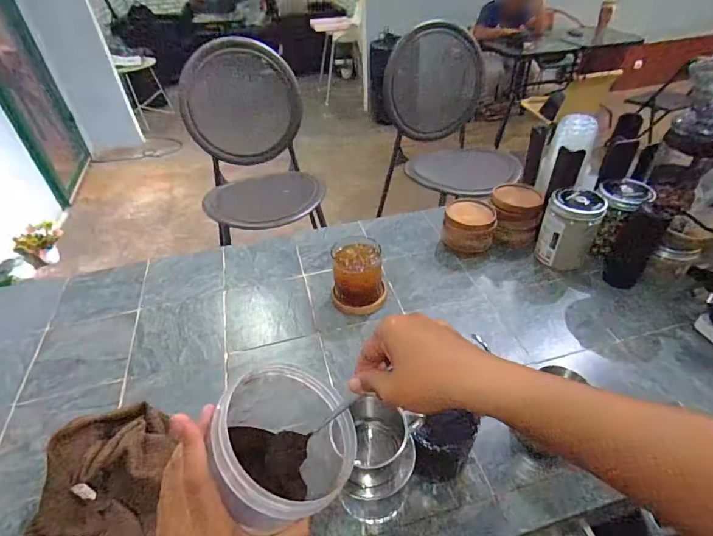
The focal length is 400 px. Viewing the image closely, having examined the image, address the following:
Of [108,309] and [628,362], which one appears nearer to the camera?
[628,362]

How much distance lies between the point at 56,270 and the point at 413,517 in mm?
2474

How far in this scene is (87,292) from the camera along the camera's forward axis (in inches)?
29.16

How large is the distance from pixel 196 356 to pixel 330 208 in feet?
6.107

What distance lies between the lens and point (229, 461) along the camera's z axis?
0.893 feet

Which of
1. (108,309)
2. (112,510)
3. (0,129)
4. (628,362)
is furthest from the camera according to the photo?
(0,129)

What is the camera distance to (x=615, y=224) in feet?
2.304

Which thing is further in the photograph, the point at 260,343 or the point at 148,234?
the point at 148,234

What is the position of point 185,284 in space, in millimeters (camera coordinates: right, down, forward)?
(-321, 30, 749)

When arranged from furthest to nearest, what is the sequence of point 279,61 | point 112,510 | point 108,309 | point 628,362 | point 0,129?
point 0,129
point 279,61
point 108,309
point 628,362
point 112,510

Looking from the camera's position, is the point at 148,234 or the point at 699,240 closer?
the point at 699,240

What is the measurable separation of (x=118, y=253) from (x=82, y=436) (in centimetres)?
210.4

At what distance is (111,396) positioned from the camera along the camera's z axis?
57.3 centimetres

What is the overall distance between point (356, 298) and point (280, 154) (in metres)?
0.998

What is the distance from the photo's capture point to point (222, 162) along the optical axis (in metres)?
1.462

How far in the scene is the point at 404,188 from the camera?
1.511 meters

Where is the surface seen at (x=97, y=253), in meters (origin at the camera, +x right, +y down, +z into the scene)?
(-1.486, -0.082, 2.286)

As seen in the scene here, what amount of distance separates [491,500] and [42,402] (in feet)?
2.029

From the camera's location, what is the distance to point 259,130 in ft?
4.676

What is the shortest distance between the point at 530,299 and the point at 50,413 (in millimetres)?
756

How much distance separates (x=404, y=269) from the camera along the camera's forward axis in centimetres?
75.8

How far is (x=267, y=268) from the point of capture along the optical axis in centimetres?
78.2

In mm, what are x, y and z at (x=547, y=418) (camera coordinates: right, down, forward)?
(117, 92, 244)
